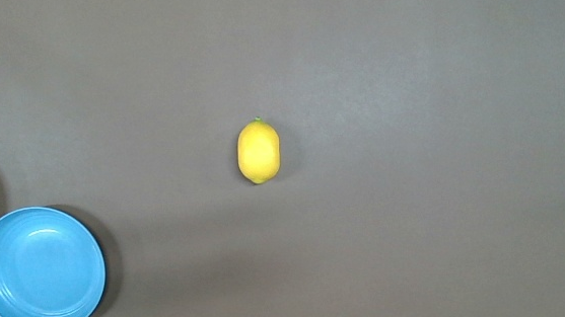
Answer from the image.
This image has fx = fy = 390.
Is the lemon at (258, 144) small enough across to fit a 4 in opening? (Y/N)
Y
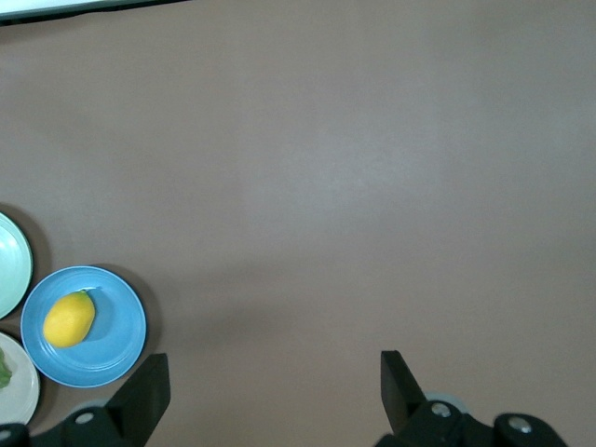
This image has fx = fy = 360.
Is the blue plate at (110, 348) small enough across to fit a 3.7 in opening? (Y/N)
N
